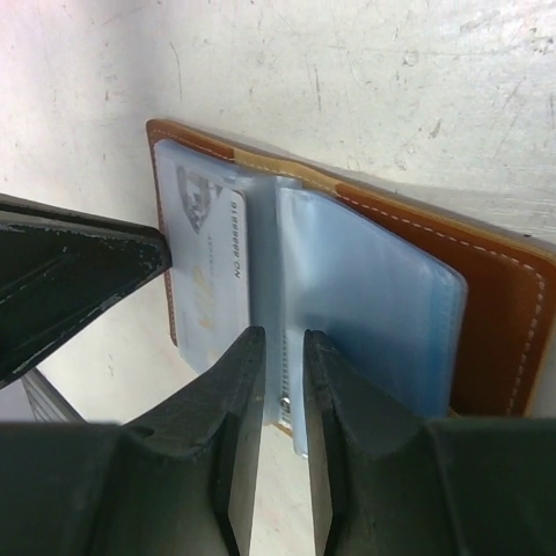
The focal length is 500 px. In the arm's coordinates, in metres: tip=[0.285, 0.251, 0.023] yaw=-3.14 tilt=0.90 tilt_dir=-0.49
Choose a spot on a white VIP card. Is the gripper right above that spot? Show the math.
White VIP card: at (203, 207)
Going straight down, the gripper lands at: (294, 332)
Error right in the image ≈ -0.040 m
Error up in the image ≈ 0.030 m
Image right, in the arm's axes = (cos(yaw), sin(yaw)) = (cos(-3.14), sin(-3.14)) = (-1.000, -0.002)
Image up, in the arm's axes = (-sin(yaw), cos(yaw)) = (0.002, -1.000)
Move = error right × image right + error up × image up = -0.040 × (-1.000, -0.002) + 0.030 × (0.002, -1.000) = (0.040, -0.030) m
Goal = tip + move = (0.285, 0.251) + (0.040, -0.030) = (0.325, 0.221) m
Distance to move = √(0.040² + (-0.030)²) = 0.050 m
Lined up (within 0.02 m)? 0.050 ≥ 0.02, so no
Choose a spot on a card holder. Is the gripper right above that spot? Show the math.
Card holder: at (512, 271)
Going straight down, the gripper lands at: (294, 332)
Error right in the image ≈ 0.056 m
Error up in the image ≈ 0.041 m
Image right, in the arm's axes = (cos(yaw), sin(yaw)) = (cos(-3.14), sin(-3.14)) = (-1.000, -0.002)
Image up, in the arm's axes = (-sin(yaw), cos(yaw)) = (0.002, -1.000)
Move = error right × image right + error up × image up = 0.056 × (-1.000, -0.002) + 0.041 × (0.002, -1.000) = (-0.056, -0.041) m
Goal = tip + move = (0.285, 0.251) + (-0.056, -0.041) = (0.229, 0.210) m
Distance to move = √((-0.056)² + (-0.041)²) = 0.069 m
Lined up (within 0.02 m)? 0.069 ≥ 0.02, so no
